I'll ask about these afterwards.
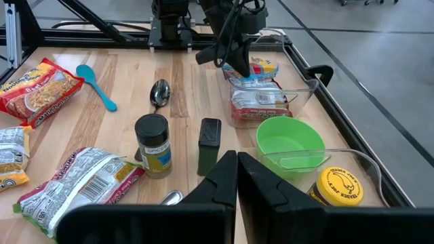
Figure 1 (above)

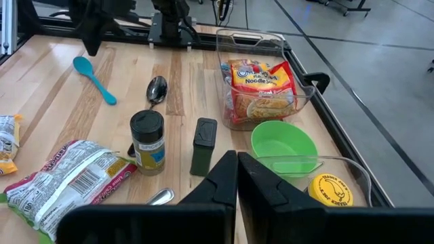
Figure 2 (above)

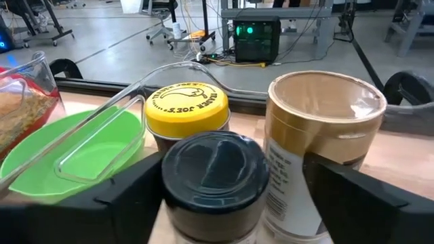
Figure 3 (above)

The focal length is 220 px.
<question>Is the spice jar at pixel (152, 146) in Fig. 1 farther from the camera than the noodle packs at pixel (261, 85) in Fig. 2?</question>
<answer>No</answer>
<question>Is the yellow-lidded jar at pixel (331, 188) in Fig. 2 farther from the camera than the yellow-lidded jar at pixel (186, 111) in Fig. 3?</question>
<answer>Yes</answer>
